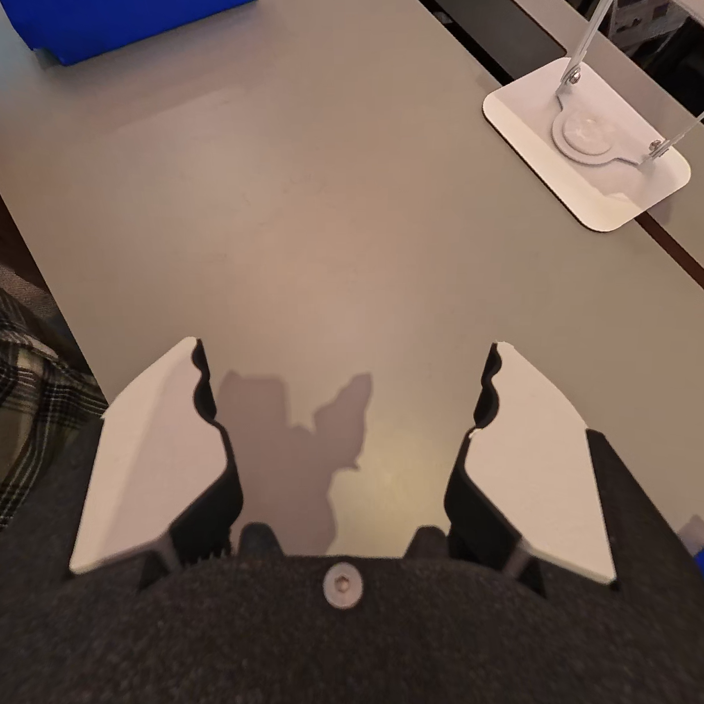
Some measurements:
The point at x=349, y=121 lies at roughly 40.6 centimetres from the camera.
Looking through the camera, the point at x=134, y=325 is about 32.7 centimetres away.
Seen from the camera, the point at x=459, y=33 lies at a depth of 46.6 centimetres.
